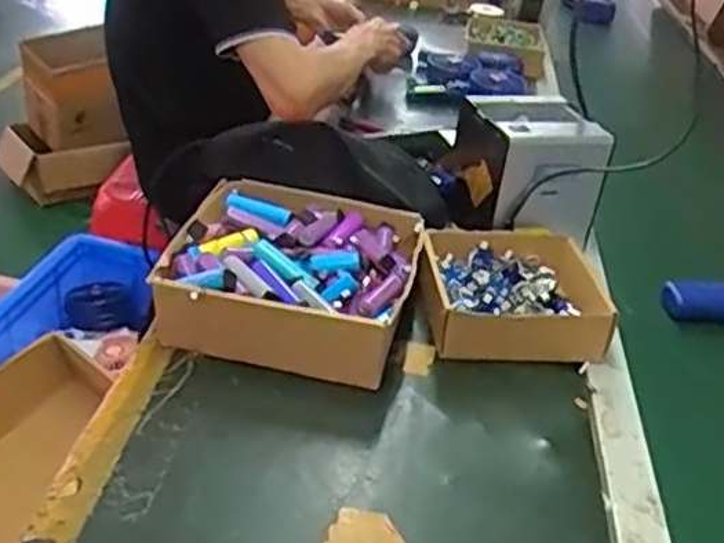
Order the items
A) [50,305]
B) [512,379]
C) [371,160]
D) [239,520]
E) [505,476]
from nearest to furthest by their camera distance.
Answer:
[239,520], [505,476], [512,379], [371,160], [50,305]

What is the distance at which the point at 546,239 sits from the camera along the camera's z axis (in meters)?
0.87

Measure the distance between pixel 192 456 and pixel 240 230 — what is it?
244 millimetres

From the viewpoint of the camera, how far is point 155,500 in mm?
581

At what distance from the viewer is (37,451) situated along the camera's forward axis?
891 mm

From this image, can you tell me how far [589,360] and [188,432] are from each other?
36.3cm

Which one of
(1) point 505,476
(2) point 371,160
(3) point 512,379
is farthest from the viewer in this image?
(2) point 371,160

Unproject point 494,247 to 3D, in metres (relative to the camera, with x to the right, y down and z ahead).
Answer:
(0.135, -0.025, 0.848)

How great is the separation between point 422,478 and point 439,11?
130.5 centimetres

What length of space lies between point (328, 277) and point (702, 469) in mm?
349

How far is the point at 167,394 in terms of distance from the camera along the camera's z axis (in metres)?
0.67

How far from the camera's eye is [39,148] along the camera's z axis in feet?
6.58

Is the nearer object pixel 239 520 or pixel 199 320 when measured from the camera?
pixel 239 520

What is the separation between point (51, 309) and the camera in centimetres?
108.5

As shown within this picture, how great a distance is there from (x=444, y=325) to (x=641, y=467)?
0.20 m

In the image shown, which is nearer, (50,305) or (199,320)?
(199,320)

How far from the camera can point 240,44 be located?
1032 mm

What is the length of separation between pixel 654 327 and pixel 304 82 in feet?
1.64

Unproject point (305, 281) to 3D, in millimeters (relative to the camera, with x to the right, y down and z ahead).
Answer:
(-49, 9, 718)

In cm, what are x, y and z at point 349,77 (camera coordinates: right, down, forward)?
(-1.6, -25.0, 107.1)

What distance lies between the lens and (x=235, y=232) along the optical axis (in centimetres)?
78.3

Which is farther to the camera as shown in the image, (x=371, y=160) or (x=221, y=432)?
(x=371, y=160)

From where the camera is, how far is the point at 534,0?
4.993 feet
